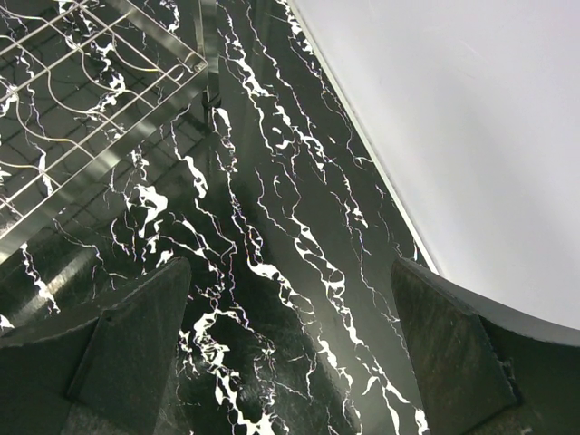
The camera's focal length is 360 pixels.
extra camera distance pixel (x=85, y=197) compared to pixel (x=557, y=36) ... 0.124 m
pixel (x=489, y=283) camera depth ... 0.371 m
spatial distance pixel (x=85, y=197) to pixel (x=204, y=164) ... 0.126 m
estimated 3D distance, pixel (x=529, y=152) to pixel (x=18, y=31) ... 0.544 m
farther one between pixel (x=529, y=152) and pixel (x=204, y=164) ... Pixel (x=204, y=164)
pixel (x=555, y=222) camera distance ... 0.286 m
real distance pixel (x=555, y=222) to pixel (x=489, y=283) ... 0.107 m
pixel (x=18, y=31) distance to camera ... 0.402 m
